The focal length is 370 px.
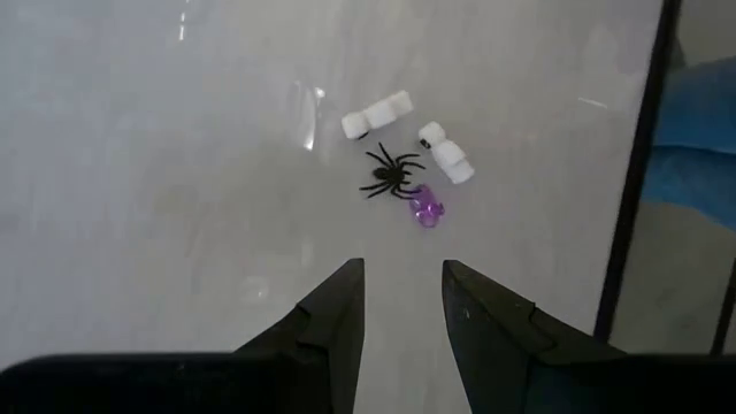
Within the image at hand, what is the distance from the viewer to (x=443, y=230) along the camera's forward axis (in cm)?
20.8

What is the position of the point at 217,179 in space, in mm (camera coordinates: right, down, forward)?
(-71, -14, 172)

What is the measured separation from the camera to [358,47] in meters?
0.182

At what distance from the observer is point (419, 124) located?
195 mm

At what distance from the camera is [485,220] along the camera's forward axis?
21.4cm

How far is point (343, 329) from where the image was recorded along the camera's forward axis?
67 mm

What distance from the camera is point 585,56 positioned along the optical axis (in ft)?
0.719

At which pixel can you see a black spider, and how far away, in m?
[392, 173], 0.194 m

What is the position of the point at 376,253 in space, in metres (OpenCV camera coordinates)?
(0.003, 0.023, 0.198)

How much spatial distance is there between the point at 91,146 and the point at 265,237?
0.082m

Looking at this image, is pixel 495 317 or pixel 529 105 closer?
pixel 495 317

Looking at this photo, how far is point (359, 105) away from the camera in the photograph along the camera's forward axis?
185 millimetres

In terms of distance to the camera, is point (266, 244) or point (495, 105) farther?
point (495, 105)

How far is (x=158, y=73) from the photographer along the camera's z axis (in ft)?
0.522

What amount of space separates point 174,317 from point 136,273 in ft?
0.089

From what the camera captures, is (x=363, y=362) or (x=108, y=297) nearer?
(x=108, y=297)

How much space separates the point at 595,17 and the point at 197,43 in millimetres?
219

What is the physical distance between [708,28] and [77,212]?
0.375 m
